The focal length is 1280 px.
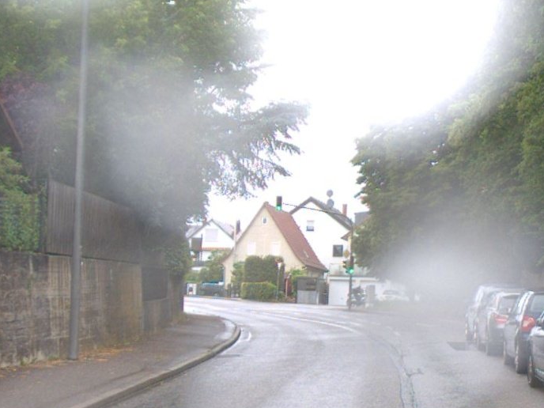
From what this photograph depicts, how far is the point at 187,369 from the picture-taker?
73.1 ft

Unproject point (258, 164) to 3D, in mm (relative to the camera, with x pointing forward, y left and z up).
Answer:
(55109, 547, 1610)

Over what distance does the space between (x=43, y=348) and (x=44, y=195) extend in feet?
8.69

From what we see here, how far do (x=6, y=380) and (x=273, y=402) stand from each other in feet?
12.5

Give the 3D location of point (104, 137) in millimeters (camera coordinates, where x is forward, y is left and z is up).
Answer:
(27153, 3422, 1287)

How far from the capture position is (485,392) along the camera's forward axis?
18232mm

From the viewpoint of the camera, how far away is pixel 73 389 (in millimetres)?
17380

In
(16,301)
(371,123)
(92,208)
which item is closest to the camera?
(16,301)

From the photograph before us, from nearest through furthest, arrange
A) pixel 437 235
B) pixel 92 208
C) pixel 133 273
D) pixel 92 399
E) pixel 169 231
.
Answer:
pixel 92 399, pixel 92 208, pixel 133 273, pixel 169 231, pixel 437 235

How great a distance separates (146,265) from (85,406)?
60.0ft

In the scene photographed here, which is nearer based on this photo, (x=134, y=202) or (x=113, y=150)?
(x=113, y=150)

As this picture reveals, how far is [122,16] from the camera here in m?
26.0

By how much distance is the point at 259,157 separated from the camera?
176 feet

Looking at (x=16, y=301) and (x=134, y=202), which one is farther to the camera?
(x=134, y=202)

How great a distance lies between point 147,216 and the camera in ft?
103

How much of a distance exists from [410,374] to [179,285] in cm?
2243

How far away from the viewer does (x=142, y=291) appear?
31.7m

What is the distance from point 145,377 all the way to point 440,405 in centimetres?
525

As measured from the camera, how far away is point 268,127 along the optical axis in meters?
53.1

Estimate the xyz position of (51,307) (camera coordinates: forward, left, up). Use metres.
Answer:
(22.04, 3.67, -1.67)

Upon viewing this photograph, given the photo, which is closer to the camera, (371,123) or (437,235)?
(371,123)

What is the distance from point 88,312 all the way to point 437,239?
161 feet

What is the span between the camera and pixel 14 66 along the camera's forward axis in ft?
88.3
